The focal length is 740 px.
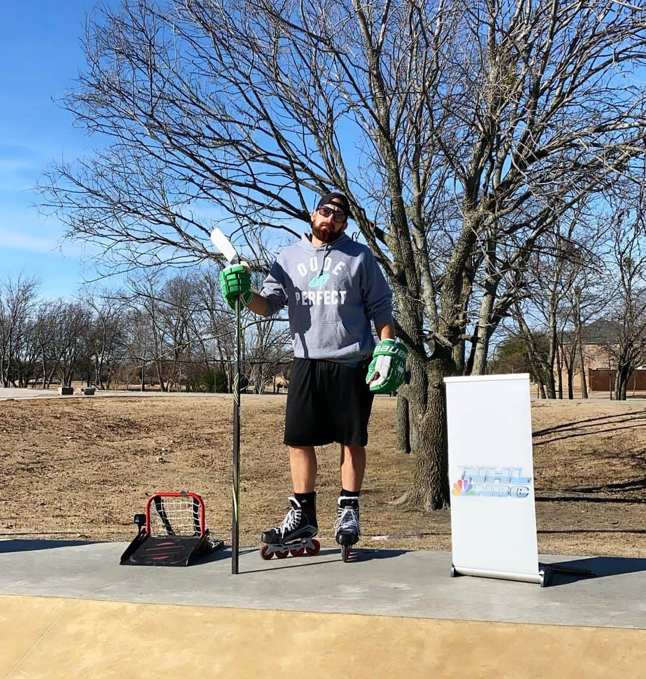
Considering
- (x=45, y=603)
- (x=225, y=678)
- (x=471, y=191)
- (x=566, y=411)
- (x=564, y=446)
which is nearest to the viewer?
(x=225, y=678)

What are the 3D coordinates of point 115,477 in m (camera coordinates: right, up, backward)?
(-4.38, -2.90, -15.71)

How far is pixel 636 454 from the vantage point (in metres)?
17.4

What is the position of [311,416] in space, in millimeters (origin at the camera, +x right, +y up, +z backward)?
(-69, -453, -4402)

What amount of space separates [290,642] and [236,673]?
10.7 inches

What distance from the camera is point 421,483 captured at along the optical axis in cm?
1153

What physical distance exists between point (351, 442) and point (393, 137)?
6.14m

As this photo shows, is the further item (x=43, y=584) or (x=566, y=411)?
(x=566, y=411)

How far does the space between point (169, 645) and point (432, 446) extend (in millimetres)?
8386

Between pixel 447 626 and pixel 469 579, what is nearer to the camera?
pixel 447 626

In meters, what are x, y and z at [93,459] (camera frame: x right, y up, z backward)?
(-5.35, -2.79, -17.38)

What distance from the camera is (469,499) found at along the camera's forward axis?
3982mm

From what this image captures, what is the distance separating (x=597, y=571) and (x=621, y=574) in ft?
0.42

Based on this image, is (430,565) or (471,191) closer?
(430,565)

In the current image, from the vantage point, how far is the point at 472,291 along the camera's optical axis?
1080 cm

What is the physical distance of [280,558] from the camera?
4.48 metres

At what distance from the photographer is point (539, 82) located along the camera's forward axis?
8.05m

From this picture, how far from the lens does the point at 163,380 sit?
39375mm

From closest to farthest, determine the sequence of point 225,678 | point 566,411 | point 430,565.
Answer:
point 225,678, point 430,565, point 566,411

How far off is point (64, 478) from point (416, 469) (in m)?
7.59

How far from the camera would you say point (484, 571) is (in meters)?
3.93

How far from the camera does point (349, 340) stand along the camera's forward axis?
441 centimetres

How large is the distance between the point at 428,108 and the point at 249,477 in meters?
10.2
